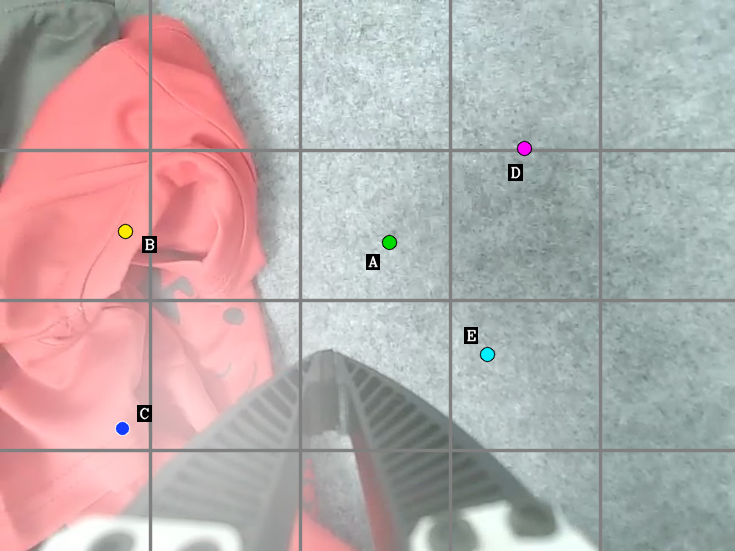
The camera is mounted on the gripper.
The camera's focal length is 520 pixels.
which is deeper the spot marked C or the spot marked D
The spot marked D
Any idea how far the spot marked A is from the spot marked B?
Roughly 11.0 centimeters
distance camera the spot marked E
Roughly 22.6 centimeters
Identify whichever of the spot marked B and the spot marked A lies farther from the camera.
The spot marked A
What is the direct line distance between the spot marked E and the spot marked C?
Roughly 14.9 centimeters
